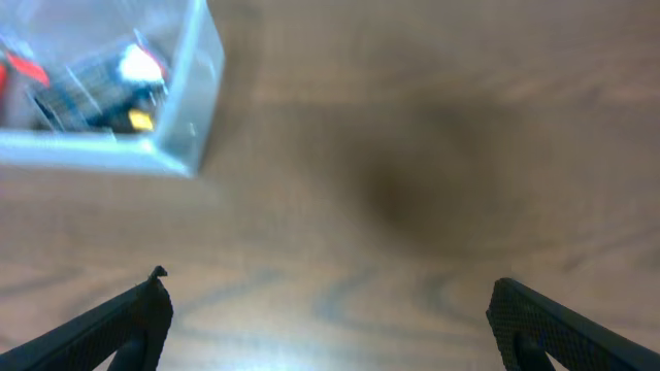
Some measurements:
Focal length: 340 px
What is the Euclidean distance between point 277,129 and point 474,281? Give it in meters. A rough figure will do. It's about 0.25 m.
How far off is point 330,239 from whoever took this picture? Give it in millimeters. 326 mm.
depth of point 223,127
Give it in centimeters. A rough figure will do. I'd estimate 37 cm.
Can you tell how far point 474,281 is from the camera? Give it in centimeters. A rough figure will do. I'd estimate 31 cm.
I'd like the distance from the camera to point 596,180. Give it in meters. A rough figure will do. Around 0.33 m.
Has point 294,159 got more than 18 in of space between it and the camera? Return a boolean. False
